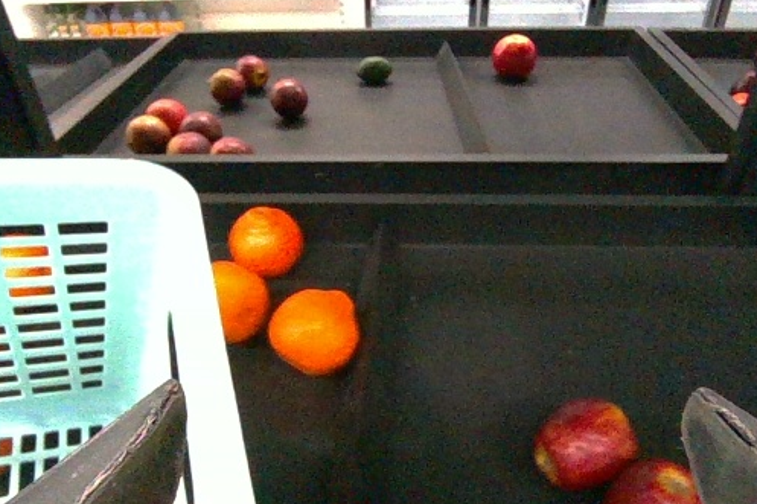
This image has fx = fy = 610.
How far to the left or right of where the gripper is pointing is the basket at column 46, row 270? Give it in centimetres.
left 18.9 centimetres
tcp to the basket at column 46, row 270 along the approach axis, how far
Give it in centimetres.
20.3 centimetres
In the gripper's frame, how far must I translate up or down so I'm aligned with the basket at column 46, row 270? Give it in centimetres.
down 9.1 centimetres
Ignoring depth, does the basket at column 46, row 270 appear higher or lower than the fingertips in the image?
higher
